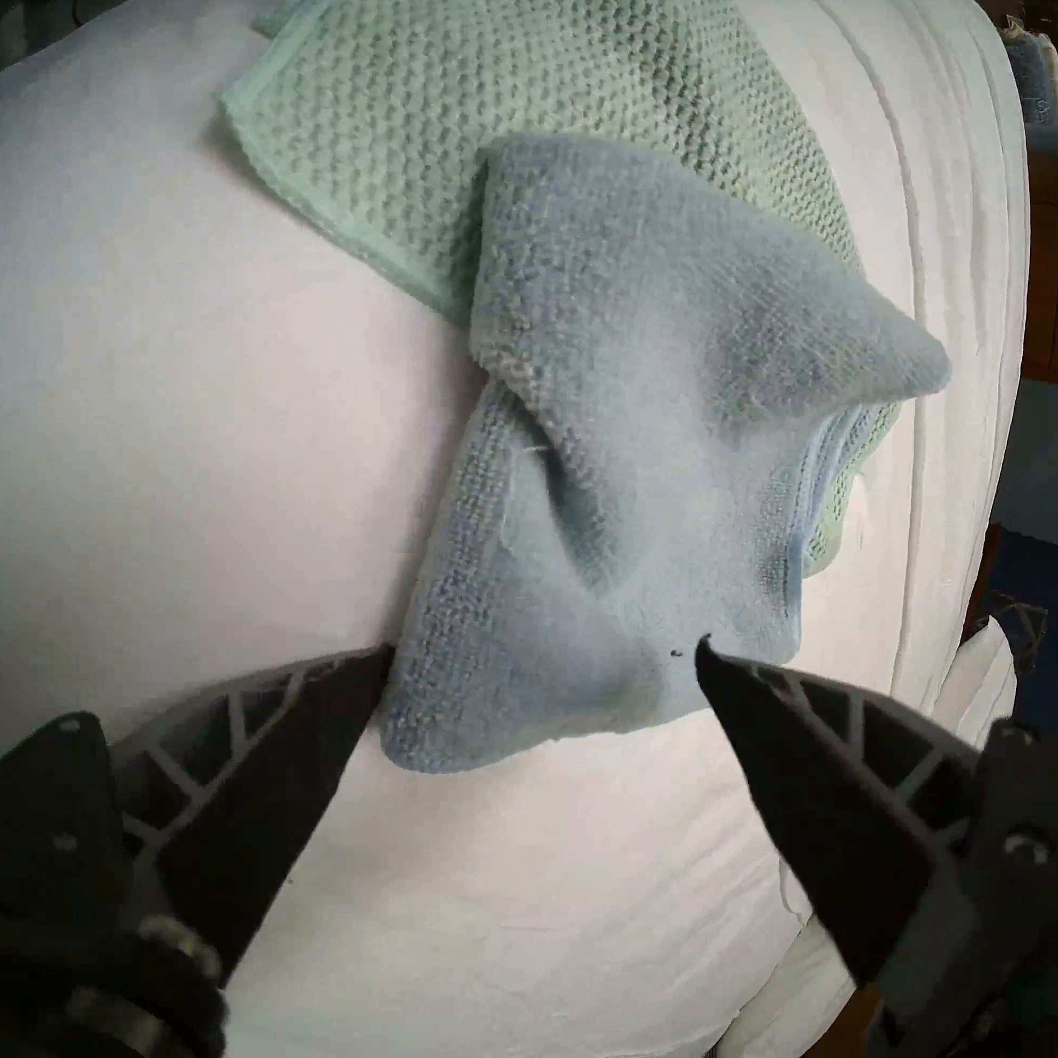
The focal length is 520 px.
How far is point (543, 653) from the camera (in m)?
0.115
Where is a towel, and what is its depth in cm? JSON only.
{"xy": [682, 351], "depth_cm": 11.6}
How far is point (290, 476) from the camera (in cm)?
9.3
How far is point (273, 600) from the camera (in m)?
0.094
